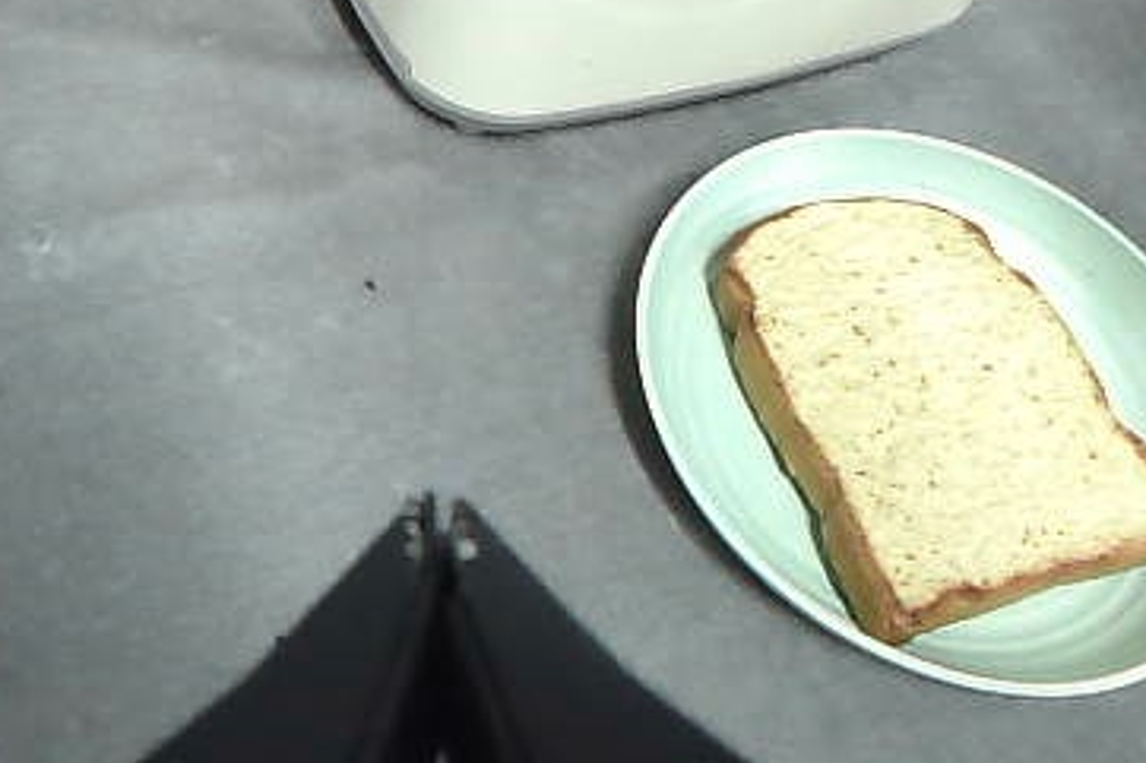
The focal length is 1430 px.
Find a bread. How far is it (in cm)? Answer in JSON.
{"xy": [925, 390], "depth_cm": 44.0}
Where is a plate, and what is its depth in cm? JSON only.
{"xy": [1106, 634], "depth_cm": 42.2}
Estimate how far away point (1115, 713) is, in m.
0.42
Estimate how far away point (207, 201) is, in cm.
47.4
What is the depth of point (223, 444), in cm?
42.5
